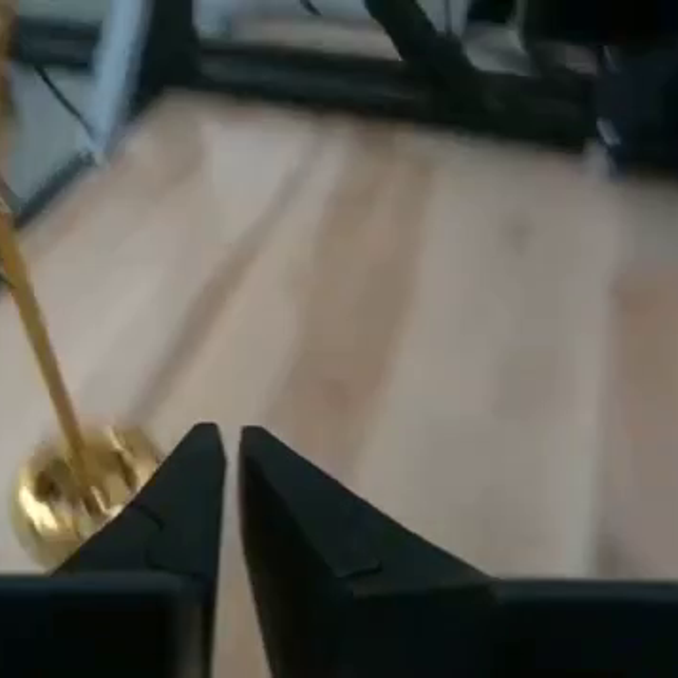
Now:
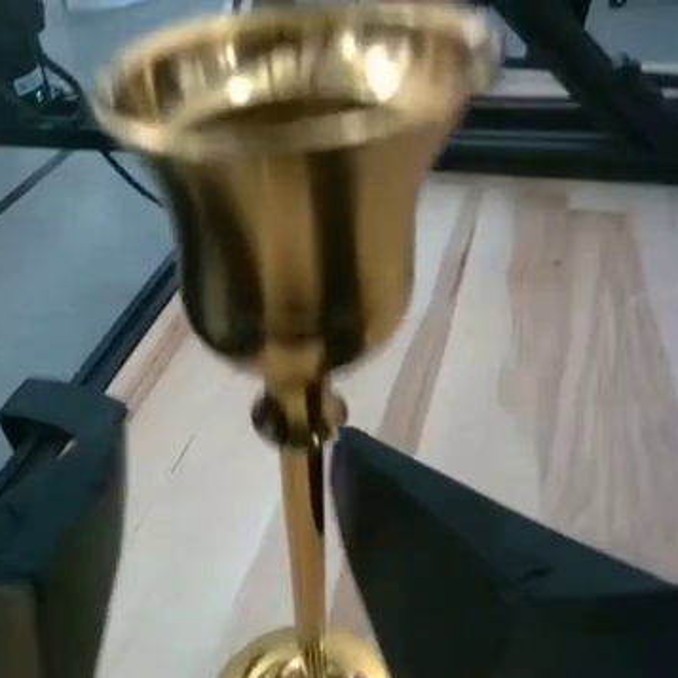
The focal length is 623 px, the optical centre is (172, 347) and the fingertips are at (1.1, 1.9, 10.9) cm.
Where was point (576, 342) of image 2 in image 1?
[359, 252]
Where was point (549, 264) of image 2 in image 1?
[363, 195]
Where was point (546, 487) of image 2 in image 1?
[297, 345]
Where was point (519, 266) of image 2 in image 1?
[339, 195]
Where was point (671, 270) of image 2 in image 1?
[448, 206]
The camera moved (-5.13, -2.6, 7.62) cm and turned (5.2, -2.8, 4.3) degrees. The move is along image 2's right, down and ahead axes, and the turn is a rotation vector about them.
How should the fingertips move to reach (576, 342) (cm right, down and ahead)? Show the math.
Match in image 1: (359, 252)
Lens distortion: small
Corrected for the turn = (359, 252) rotated by (-5.2, 2.8, -4.3) degrees = (385, 293)
Parallax in x = 385 - 576 = -191 px
Pixels from centre = 385 - 172 = 213 px
Depth = (focal length * move right - pixels from centre * move ahead) / parallax = (623 * (-5.13) - 213 * 7.62) / (-191) = (-3195.99 - 1623.06) / (-191) = -4819.05 / (-191) = 25.2 cm
Right of the camera ≈ 16.5 cm
Down from the camera ≈ -0.2 cm
From the fingertips = (right, down, depth) - fingertips = (16.5, -0.2, 25.2) - (1.1, 1.9, 10.9) = (15.4, -2.1, 14.3) cm
If I closed now, would that point be between the fingertips? no
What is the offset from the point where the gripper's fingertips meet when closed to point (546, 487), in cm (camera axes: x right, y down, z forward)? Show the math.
Match in image 1: (297, 345)
Lens distortion: small
Corrected for the turn = (297, 345) rotated by (-5.2, 2.8, -4.3) degrees = (331, 391)
Parallax in x = 331 - 546 = -215 px
Pixels from centre = 331 - 172 = 159 px
Depth = (focal length * move right - pixels from centre * move ahead) / parallax = (623 * (-5.13) - 159 * 7.62) / (-215) = (-3195.99 - 1211.58) / (-215) = -4407.57 / (-215) = 20.5 cm
Right of the camera = (x - centre x) * depth / focal length = (546 - 172) * 20.5 / 623 = 12.3 cm
Down from the camera = (y - centre y) * depth / focal length = (487 - 347) * 20.5 / 623 = 4.6 cm
From the fingertips = (right, down, depth) - fingertips = (12.3, 4.6, 20.5) - (1.1, 1.9, 10.9) = (11.2, 2.7, 9.6) cm
If I closed now, would that point be between the fingertips? no
